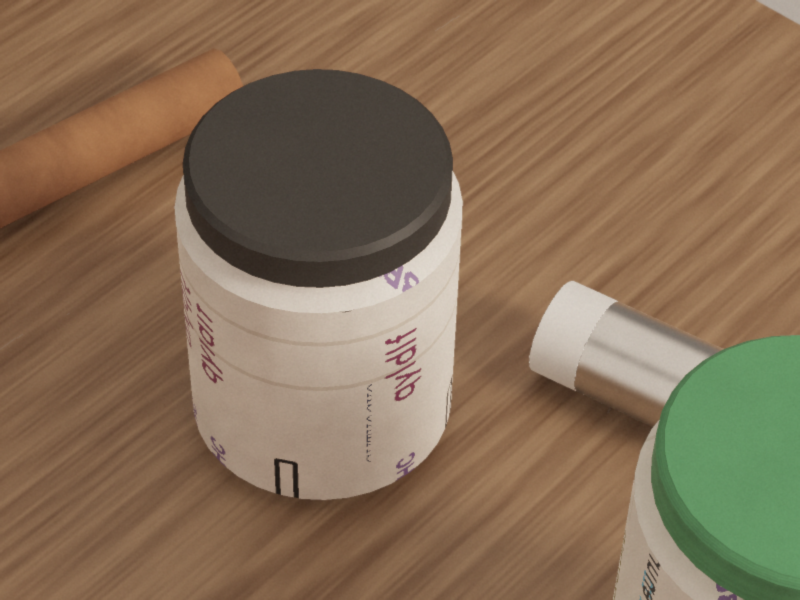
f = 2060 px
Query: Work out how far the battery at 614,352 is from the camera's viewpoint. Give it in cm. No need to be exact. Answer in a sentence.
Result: I'd estimate 66 cm.
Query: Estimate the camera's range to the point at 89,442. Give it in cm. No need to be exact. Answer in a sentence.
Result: I'd say 67 cm.
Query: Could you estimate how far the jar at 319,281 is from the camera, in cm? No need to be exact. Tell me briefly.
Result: Somewhere near 58 cm.
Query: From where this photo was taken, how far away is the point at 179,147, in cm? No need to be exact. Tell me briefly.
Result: Around 76 cm.
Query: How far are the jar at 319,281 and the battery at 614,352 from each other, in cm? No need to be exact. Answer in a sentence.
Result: It comes to 13 cm.
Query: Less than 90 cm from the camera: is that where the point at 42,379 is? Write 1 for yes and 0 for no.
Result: 1
